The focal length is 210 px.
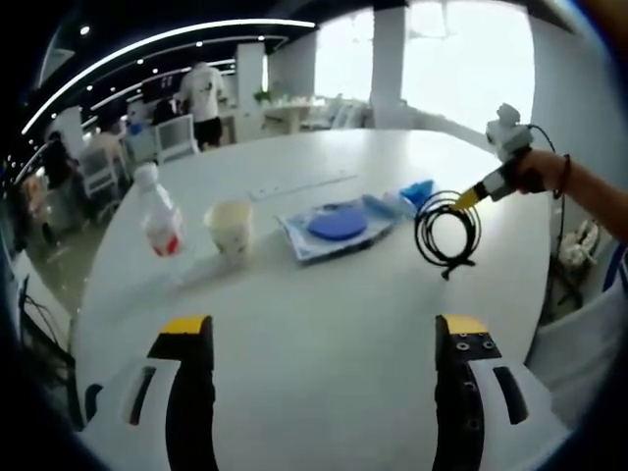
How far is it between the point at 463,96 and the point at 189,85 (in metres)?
3.000

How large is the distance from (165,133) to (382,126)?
6.610 feet

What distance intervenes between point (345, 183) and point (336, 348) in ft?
1.339

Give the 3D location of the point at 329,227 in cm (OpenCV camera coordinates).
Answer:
(1.2, -0.6, 35.2)

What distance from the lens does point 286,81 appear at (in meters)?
4.463

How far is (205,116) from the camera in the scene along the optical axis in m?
1.839

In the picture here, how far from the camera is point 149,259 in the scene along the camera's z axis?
0.917 feet

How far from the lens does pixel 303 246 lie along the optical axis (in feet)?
1.063

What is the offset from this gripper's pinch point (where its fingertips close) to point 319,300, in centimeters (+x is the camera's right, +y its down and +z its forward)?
(-0.1, 3.7, 12.6)

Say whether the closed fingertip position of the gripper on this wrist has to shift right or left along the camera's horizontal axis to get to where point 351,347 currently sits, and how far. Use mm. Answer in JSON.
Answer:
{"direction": "right", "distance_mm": 35}

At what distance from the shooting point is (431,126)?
6.571 ft

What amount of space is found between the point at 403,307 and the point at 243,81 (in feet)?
19.156

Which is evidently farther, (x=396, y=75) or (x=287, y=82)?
(x=287, y=82)

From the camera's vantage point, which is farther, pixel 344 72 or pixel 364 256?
pixel 344 72

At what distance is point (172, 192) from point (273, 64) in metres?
6.294

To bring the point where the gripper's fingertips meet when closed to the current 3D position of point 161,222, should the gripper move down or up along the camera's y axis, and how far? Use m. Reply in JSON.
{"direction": "up", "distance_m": 0.060}

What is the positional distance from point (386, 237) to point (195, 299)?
1.041 ft

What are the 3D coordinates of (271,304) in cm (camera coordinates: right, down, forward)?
(-6.3, 9.2, 24.2)

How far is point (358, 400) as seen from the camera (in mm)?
151

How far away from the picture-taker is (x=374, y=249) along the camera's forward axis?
12.86 inches

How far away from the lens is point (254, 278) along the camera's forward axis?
0.274 metres

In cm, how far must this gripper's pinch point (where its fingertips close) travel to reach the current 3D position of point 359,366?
11.6

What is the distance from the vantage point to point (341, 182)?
1.715ft

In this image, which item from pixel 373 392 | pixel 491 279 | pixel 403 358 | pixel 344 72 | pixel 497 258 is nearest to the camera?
pixel 373 392

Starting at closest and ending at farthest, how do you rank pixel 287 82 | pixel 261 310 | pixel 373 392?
pixel 373 392
pixel 261 310
pixel 287 82

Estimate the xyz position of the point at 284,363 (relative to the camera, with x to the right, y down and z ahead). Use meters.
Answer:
(-0.040, 0.139, 0.183)

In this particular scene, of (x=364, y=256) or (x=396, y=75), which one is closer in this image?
(x=364, y=256)
